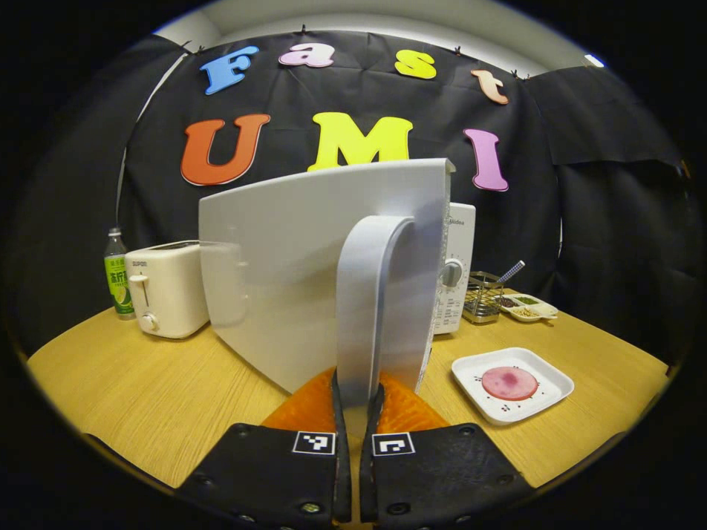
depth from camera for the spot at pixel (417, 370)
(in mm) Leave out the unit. 127
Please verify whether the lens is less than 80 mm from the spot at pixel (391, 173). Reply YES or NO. NO
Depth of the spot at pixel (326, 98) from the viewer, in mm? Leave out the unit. 632
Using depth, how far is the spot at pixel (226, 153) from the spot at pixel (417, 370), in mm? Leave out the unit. 812
